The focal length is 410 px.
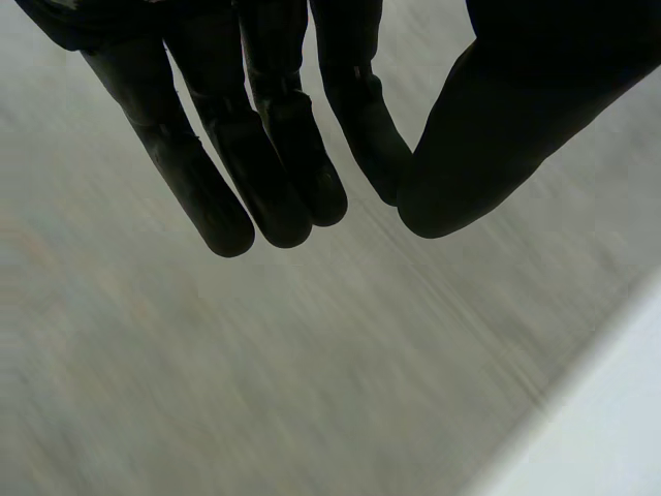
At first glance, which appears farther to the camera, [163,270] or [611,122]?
[611,122]

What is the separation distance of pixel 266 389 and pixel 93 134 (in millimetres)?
385

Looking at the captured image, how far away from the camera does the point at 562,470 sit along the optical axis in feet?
1.439

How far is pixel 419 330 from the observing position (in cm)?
52.4

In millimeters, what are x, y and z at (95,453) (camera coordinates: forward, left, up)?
(451, 265, -227)

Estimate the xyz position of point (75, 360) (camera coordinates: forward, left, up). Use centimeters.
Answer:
(46.4, 29.5, -12.6)

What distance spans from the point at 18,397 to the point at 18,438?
0.044 meters

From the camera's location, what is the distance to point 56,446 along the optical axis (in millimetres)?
447

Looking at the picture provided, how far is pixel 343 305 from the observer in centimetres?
51.4

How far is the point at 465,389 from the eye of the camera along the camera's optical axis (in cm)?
52.0

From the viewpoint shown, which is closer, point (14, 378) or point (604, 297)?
point (14, 378)

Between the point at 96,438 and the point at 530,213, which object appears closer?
the point at 96,438

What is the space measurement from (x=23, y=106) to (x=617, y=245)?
0.821 meters

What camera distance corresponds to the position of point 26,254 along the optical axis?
0.475 metres

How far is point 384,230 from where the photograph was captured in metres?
0.539

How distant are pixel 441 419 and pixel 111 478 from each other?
0.392 metres

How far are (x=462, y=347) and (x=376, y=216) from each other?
0.205 metres

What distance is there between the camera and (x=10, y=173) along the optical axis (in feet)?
1.598

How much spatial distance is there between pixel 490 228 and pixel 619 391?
245mm

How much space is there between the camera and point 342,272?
0.521 m

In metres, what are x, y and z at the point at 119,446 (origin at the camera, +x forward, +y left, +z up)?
(0.456, 0.241, -0.222)
